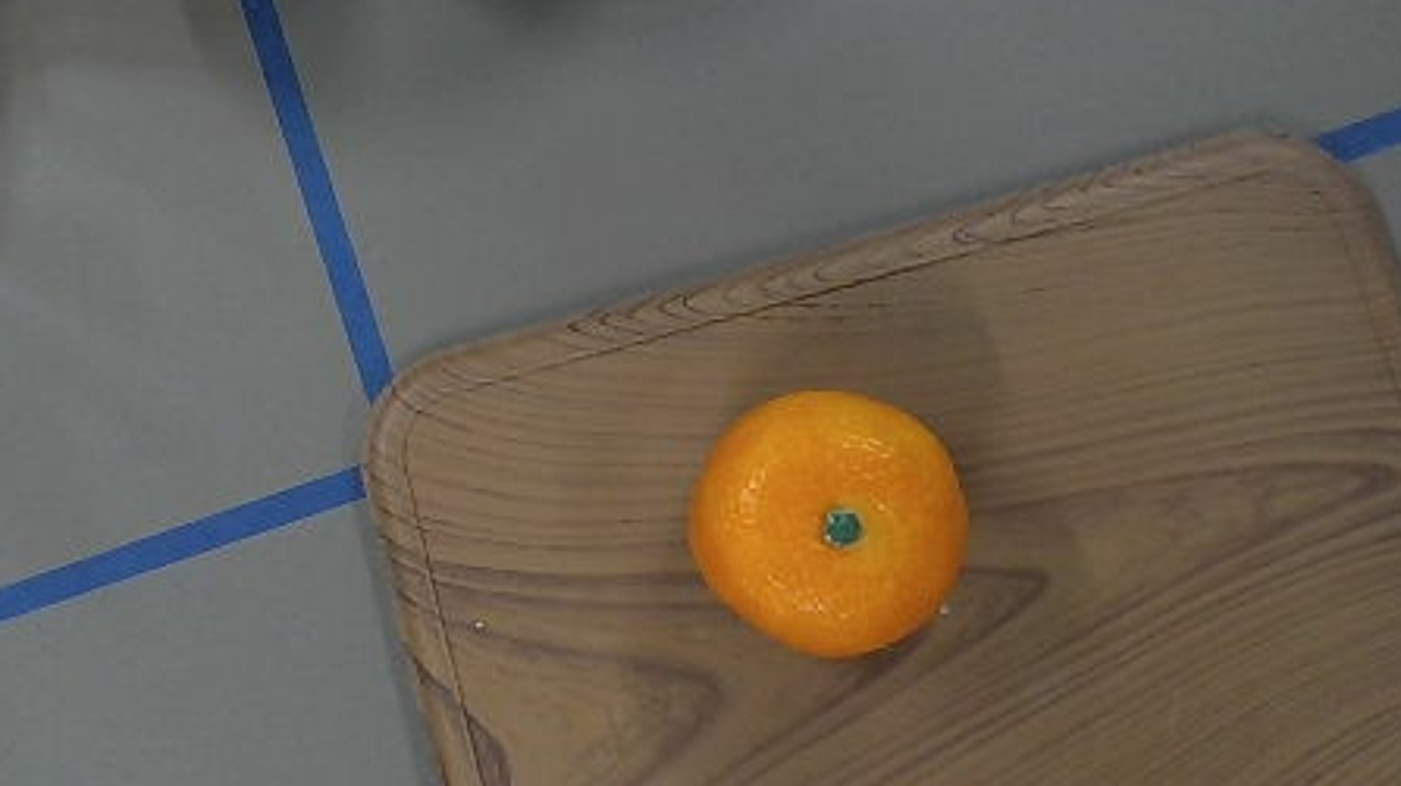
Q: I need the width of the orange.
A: Just about 2.7 inches.
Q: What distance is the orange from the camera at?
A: Depth: 14.4 inches.
